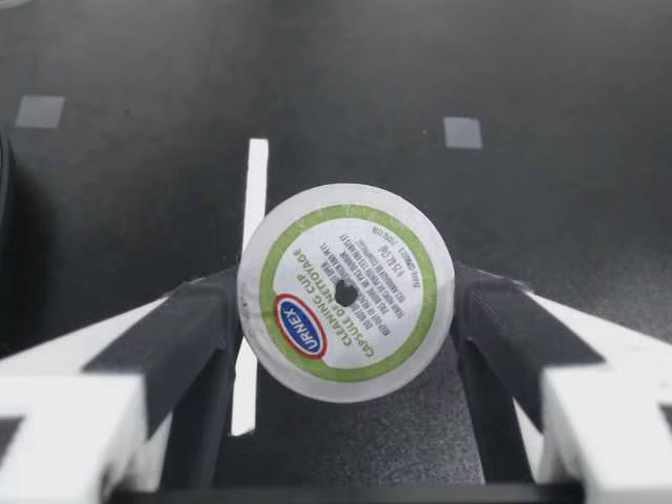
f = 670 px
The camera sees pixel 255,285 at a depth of 4.6 in.
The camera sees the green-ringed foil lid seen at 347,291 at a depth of 4.6 in.
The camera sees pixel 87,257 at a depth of 11.6 in.
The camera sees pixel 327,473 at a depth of 10.6 in.
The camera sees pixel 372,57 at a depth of 14.1 in.
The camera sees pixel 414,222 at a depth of 4.6 in.
